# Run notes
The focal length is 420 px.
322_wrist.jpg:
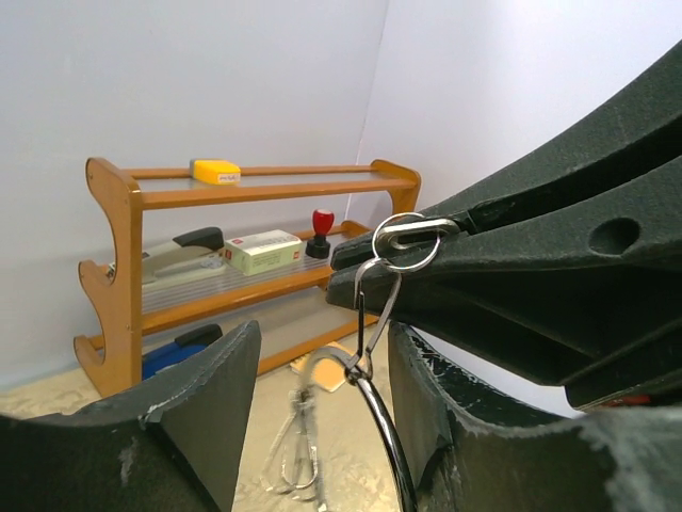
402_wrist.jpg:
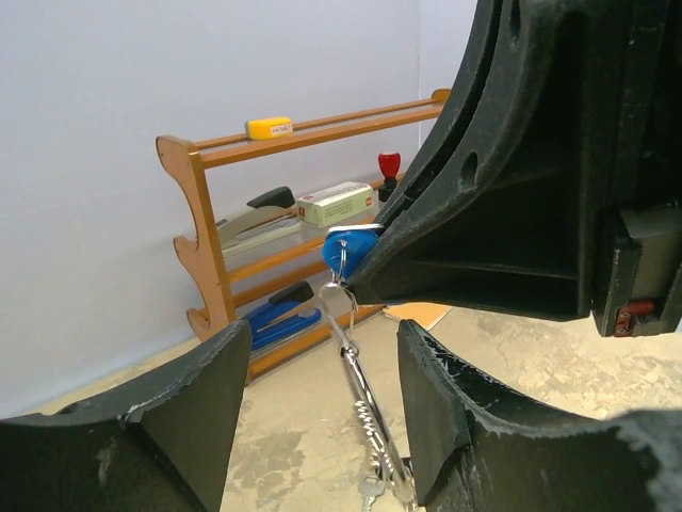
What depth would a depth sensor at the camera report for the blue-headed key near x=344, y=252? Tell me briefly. The blue-headed key near x=344, y=252 sits about 0.143 m away.
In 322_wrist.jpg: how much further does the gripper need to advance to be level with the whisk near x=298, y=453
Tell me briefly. 0.083 m in the pointing direction.
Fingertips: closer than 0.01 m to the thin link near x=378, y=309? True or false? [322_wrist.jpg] false
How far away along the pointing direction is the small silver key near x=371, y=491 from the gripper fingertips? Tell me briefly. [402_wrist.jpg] Approximately 0.020 m.
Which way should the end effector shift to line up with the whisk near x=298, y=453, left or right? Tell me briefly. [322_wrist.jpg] For the whisk near x=298, y=453, it's left.
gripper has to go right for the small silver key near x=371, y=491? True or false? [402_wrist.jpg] true
